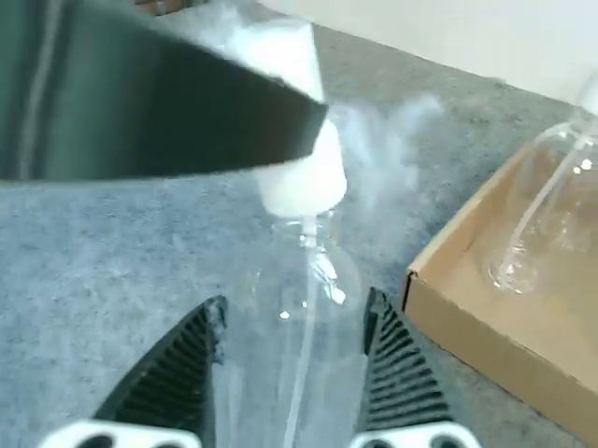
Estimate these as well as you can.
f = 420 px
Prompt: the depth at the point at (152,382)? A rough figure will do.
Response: Approx. 8 cm

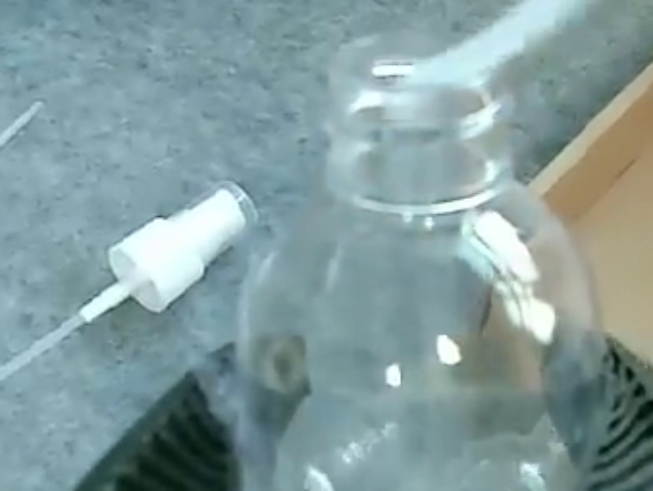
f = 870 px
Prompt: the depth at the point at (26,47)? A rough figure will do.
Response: Approx. 34 cm

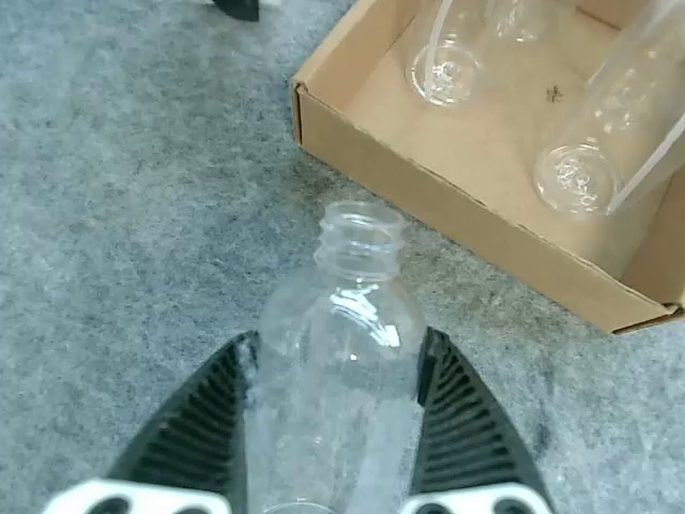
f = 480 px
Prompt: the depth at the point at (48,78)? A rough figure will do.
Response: Approx. 21 cm

